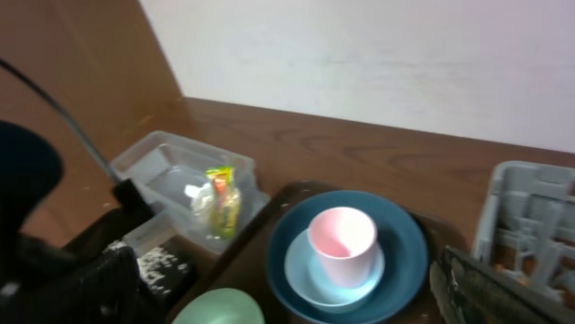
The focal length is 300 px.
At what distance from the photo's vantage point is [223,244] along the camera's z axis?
0.49 meters

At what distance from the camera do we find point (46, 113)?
0.78 metres

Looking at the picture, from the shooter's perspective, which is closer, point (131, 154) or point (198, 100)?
point (131, 154)

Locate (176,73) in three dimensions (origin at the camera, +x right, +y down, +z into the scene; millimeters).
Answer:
(-380, -303, 1020)

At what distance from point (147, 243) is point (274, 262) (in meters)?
0.20

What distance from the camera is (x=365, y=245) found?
351mm

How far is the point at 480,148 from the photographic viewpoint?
0.54 metres

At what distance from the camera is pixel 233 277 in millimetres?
445

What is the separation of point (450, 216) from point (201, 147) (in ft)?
1.45

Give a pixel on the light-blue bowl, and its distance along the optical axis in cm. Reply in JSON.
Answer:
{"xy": [330, 274], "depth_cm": 36.0}

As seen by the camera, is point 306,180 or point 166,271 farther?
point 306,180

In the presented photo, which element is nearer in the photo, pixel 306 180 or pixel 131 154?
pixel 306 180

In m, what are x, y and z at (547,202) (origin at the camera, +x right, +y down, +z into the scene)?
(0.310, 0.048, 0.364)

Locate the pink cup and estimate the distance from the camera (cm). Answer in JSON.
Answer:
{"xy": [340, 240], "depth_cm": 38.3}

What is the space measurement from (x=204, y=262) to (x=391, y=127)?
456 mm

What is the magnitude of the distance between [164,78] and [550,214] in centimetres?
103.4

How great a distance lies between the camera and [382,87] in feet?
1.99

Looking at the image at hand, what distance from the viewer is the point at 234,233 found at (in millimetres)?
496

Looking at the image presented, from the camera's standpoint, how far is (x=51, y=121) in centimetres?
79.5
